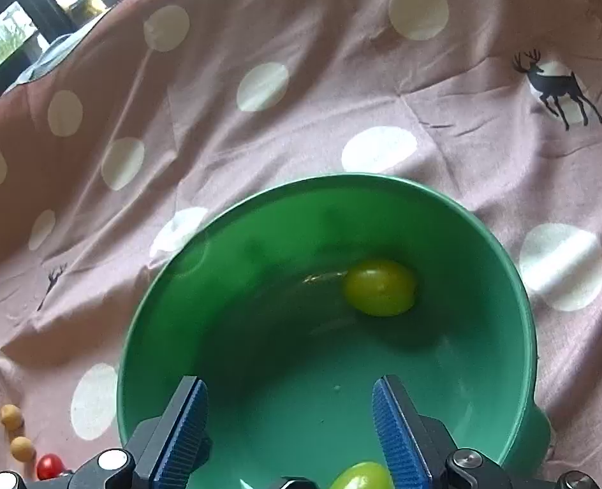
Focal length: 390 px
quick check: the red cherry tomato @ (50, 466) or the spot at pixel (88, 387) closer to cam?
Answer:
the red cherry tomato @ (50, 466)
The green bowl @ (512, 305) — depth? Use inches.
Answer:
5.7in
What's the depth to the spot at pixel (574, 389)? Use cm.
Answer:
16.4cm
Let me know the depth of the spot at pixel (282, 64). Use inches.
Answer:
16.5in
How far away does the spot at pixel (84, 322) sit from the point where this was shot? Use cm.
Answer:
31.7cm
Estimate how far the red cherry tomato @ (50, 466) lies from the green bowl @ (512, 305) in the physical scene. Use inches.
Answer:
13.7in
